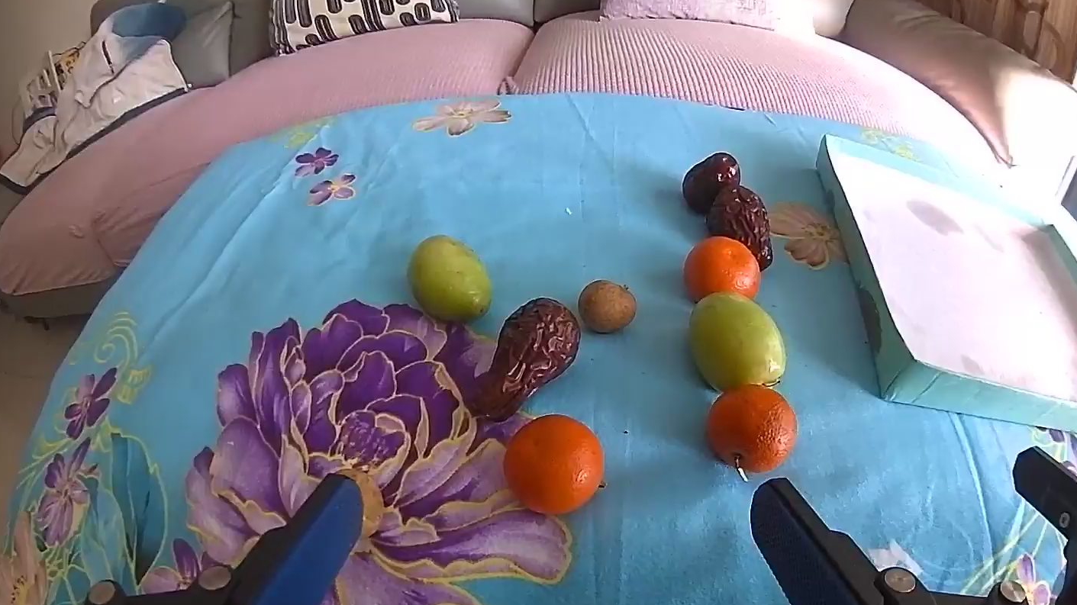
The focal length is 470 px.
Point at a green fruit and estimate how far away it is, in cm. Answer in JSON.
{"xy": [737, 349], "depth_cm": 17.8}
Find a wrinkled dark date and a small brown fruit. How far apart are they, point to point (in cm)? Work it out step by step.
Wrinkled dark date: at (538, 338), depth ≈ 18.3 cm
Small brown fruit: at (606, 304), depth ≈ 20.7 cm
Offset in the image plane ≈ 3.3 cm
Depth offset = 20.7 - 18.3 = 2.4 cm
Distance = √(offset in the image plane² + depth offset²) = √(3.3² + 2.4²) = 4.1 cm
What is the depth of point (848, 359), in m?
0.203
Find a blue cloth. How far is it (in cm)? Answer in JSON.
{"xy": [259, 352], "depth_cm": 21.2}
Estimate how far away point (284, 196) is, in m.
0.313
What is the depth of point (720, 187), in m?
0.261
